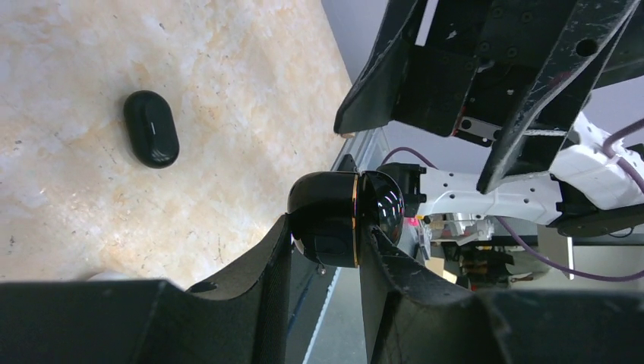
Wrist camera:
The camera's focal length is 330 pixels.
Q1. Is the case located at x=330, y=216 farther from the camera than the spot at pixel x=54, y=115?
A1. no

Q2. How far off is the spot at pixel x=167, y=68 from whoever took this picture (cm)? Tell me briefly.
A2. In this image, the depth of the spot at pixel x=167, y=68 is roughly 31.6 cm.

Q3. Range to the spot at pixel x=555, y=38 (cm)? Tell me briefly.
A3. In camera coordinates, the spot at pixel x=555, y=38 has a depth of 16.5 cm.

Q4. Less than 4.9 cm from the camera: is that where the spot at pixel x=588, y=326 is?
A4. yes

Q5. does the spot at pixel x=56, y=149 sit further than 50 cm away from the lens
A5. no

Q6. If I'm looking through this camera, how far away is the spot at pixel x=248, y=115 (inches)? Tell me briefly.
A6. The depth of the spot at pixel x=248, y=115 is 16.2 in.

